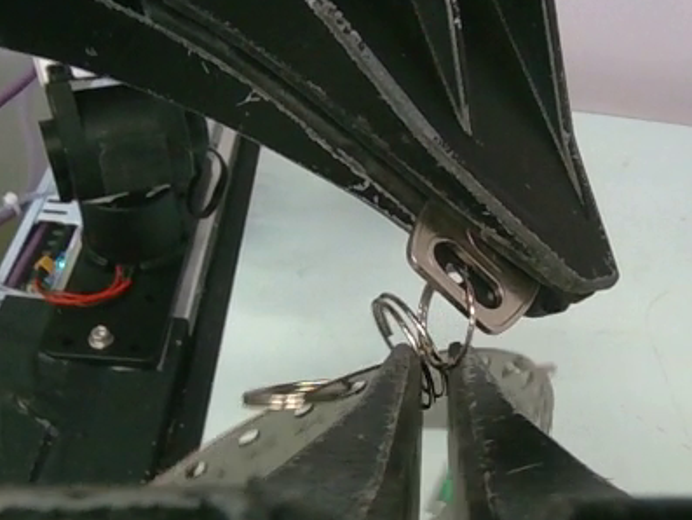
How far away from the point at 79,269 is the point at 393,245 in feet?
0.719

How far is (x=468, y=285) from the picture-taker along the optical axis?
0.126 m

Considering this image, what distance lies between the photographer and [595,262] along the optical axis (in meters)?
0.129

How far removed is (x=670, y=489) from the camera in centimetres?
44.3

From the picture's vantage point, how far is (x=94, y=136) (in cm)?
42.8

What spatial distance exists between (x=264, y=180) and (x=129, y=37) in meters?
0.490

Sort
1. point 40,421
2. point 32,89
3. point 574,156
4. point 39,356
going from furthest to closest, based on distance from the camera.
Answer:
point 32,89 > point 39,356 > point 40,421 > point 574,156

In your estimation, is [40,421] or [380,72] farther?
[40,421]

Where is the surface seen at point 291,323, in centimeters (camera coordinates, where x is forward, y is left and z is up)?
(51.7, 3.5, -4.3)

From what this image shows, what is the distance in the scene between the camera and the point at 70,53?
13.0 cm

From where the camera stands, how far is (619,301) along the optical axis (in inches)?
21.59

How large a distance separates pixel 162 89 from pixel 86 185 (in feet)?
1.062

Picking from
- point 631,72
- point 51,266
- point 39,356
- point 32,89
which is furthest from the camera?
point 631,72

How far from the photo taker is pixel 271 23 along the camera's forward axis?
11.5cm

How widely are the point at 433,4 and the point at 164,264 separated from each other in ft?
1.390

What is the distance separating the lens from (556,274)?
5.02 inches

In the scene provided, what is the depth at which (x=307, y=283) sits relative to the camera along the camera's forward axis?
543mm

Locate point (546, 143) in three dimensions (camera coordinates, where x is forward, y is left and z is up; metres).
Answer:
(0.136, -0.037, 0.021)

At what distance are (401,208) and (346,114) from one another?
2.0cm

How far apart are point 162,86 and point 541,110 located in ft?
0.222

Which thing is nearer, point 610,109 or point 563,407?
point 563,407

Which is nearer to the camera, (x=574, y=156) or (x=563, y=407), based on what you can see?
(x=574, y=156)

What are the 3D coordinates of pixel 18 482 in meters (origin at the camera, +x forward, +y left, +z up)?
(0.422, 0.174, -0.119)
